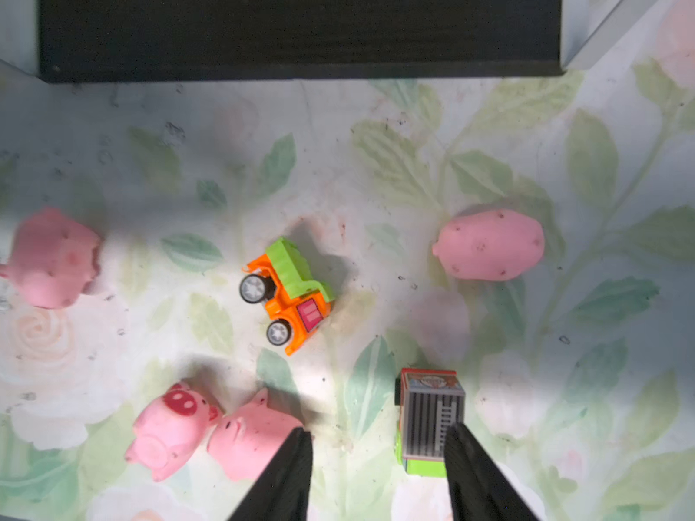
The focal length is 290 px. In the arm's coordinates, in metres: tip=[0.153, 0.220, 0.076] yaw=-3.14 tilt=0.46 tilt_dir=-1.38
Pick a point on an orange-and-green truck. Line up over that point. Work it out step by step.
Orange-and-green truck: at (278, 283)
Spot straight below the gripper: (382, 365)
Error right in the image ≈ -0.049 m
Error up in the image ≈ 0.043 m
Image right, in the arm's axes = (cos(yaw), sin(yaw)) = (cos(-3.14), sin(-3.14)) = (-1.000, -0.002)
Image up, in the arm's axes = (-sin(yaw), cos(yaw)) = (0.002, -1.000)
Move = error right × image right + error up × image up = -0.049 × (-1.000, -0.002) + 0.043 × (0.002, -1.000) = (0.049, -0.043) m
Goal = tip + move = (0.153, 0.220) + (0.049, -0.043) = (0.202, 0.177) m
Distance to move = √(0.049² + (-0.043)²) = 0.065 m
Lined up to begin with (within 0.02 m)? 0.065 ≥ 0.02, so no
